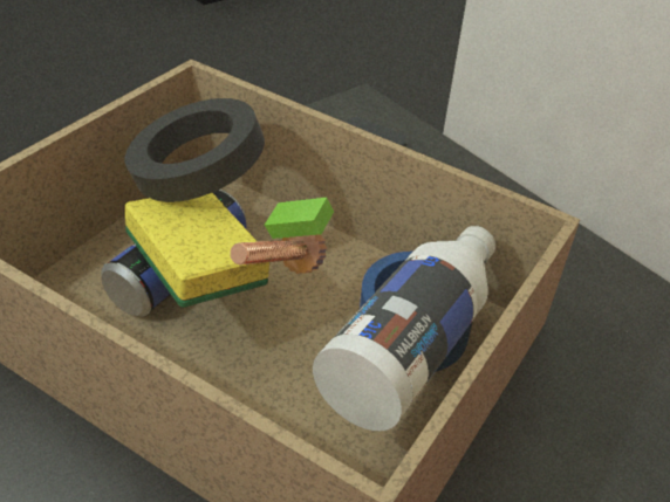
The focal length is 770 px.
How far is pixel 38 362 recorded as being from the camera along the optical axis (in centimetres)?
57.3

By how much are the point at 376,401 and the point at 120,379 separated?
0.17m

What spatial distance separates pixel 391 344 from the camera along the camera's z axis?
49.3 cm

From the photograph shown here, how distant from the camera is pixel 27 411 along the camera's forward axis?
58.5 centimetres

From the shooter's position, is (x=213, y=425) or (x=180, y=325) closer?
(x=213, y=425)

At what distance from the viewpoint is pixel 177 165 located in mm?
619

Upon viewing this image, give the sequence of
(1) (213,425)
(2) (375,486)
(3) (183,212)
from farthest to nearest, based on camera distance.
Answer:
(3) (183,212) → (1) (213,425) → (2) (375,486)

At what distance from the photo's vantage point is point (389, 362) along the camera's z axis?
0.48m

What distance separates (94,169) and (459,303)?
35.3cm

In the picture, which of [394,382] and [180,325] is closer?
[394,382]

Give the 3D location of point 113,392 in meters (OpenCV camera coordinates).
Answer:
(-0.149, 0.095, 0.527)

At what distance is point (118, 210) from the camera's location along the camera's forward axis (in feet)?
2.44

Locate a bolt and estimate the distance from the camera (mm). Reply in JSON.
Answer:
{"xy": [291, 251], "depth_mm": 594}

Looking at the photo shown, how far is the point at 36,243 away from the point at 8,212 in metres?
0.05

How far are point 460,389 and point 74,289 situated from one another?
36.9 cm

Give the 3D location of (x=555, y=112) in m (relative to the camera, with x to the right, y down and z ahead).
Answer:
(0.288, -0.180, 0.990)

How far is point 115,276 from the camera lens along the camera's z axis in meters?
0.63

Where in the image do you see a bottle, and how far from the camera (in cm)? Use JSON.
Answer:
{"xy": [404, 331], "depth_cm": 50.3}

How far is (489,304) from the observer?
69.0cm
